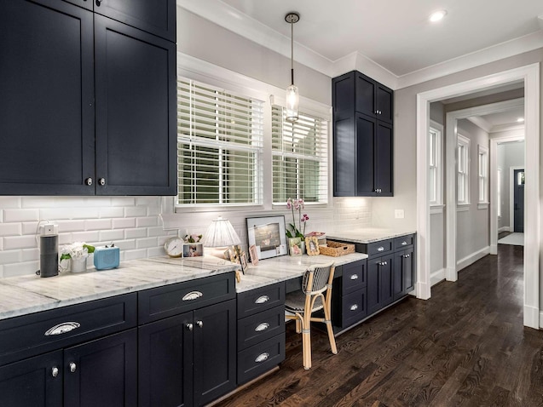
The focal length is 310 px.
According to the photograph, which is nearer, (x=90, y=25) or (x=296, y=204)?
(x=90, y=25)

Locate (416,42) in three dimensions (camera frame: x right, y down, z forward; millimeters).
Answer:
(1594, -1767, 3431)

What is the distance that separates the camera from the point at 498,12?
2859mm

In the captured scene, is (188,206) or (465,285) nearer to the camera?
(188,206)

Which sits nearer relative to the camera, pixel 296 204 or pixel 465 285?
pixel 296 204

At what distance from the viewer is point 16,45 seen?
1.50 meters

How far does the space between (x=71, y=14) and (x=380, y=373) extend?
3146mm

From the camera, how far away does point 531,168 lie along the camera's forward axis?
10.9ft

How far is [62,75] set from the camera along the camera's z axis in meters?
1.63

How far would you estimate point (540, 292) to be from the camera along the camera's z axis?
331 cm

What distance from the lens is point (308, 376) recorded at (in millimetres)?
2400

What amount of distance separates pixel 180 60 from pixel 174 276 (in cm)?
171

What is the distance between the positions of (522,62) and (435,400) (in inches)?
140

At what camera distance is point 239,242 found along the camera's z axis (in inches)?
95.1

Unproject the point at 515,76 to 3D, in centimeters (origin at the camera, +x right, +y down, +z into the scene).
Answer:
(270, -141, 345)

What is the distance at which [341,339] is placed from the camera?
3.05 m

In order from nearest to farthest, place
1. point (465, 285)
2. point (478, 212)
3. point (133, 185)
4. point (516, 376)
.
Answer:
point (133, 185)
point (516, 376)
point (465, 285)
point (478, 212)

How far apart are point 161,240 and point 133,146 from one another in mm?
815

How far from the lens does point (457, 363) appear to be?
2631mm

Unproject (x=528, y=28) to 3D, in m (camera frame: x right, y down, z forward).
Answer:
(2.61, -1.78, 3.16)

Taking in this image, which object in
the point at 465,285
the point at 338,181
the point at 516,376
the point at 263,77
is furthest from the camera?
the point at 465,285

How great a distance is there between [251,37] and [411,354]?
328 centimetres

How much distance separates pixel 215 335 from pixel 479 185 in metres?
6.86
